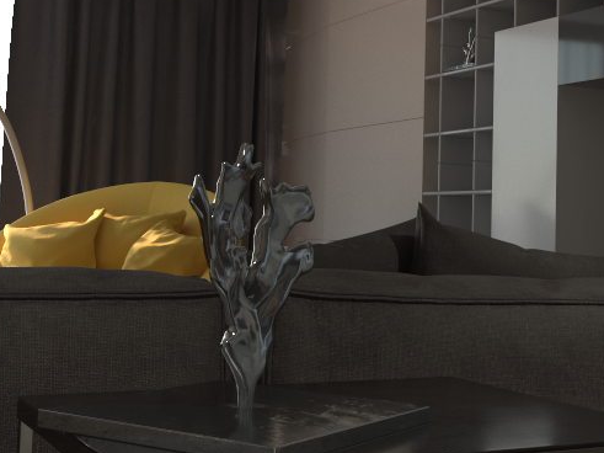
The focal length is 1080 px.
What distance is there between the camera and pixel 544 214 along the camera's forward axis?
16.4ft

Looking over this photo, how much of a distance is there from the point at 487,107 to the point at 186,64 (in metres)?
2.70

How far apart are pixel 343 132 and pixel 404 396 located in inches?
216

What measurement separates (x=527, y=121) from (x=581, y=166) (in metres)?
0.34

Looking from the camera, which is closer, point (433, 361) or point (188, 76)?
point (433, 361)

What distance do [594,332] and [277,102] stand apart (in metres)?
6.35

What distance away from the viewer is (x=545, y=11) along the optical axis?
5.30m

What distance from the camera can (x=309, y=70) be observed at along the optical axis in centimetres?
737

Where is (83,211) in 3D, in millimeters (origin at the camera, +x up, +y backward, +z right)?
(88, -6016, -1210)

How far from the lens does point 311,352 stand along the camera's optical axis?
160 centimetres

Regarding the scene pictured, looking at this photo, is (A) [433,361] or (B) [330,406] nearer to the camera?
(B) [330,406]

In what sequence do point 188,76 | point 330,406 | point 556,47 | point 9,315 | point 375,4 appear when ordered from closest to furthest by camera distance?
point 330,406
point 9,315
point 556,47
point 375,4
point 188,76

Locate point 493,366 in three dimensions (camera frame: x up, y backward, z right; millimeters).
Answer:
(-215, -1680, 297)

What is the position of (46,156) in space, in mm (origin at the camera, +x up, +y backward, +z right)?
(453, -7028, -1654)

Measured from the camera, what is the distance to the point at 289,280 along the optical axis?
1182 mm

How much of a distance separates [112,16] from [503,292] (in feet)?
19.4

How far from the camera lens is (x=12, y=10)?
6876mm

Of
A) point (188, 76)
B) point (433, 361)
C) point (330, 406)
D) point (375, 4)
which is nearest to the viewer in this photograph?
point (330, 406)

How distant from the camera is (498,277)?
183cm

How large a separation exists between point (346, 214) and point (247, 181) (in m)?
5.60

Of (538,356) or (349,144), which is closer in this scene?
(538,356)

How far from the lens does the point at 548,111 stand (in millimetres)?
4987

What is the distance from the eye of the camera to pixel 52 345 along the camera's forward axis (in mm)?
1499
